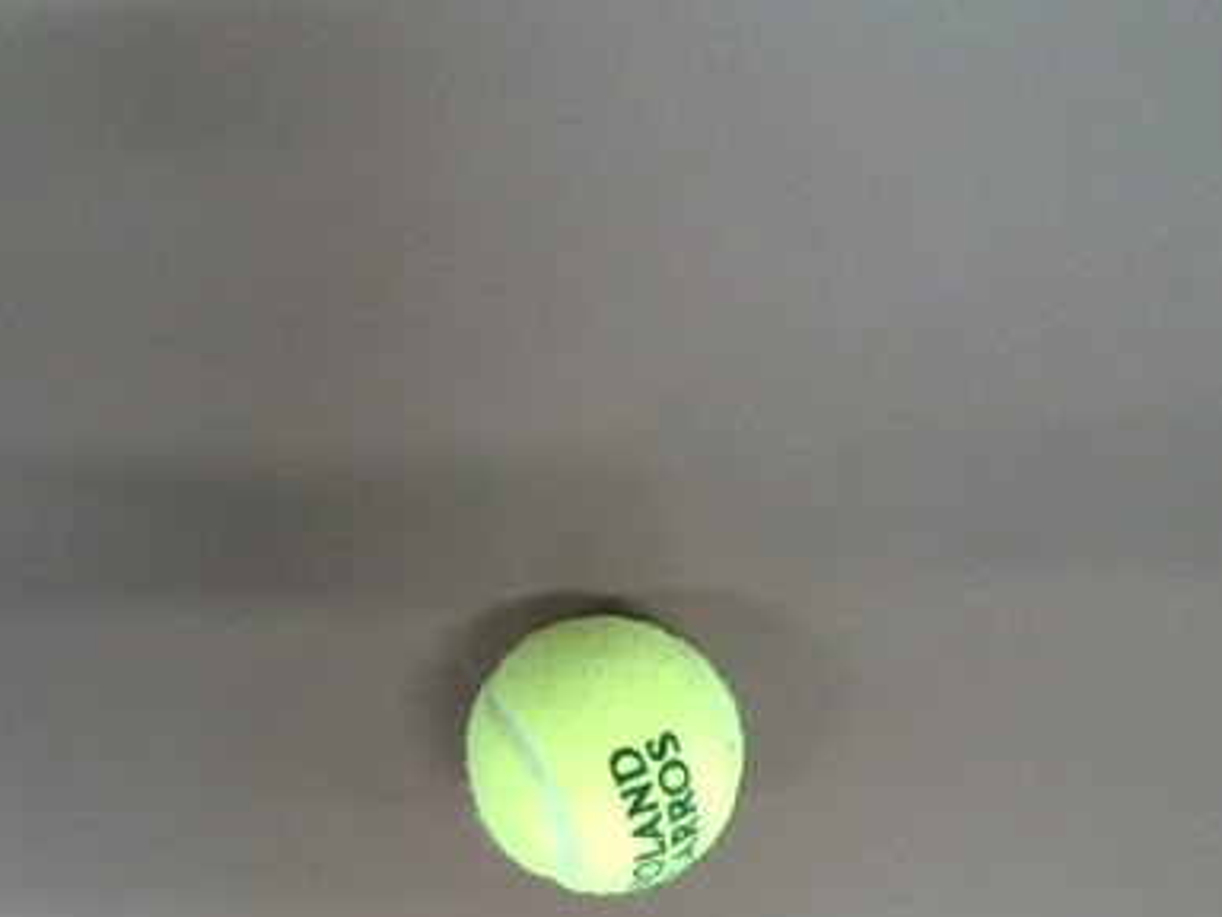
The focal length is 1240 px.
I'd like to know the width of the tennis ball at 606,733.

About 2.6 in.

